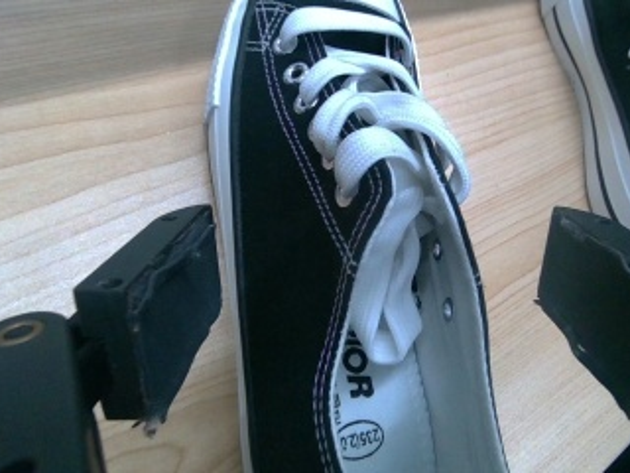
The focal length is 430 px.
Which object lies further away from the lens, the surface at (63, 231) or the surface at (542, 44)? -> The surface at (542, 44).
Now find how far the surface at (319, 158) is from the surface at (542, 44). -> 23.1 cm.
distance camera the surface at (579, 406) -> 18.5 cm.
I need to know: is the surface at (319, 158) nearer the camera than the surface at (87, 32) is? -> Yes.
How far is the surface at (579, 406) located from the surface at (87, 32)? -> 27.3 cm.
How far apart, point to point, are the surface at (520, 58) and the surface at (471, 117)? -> 7.0 cm.
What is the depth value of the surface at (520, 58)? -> 25.8 cm.
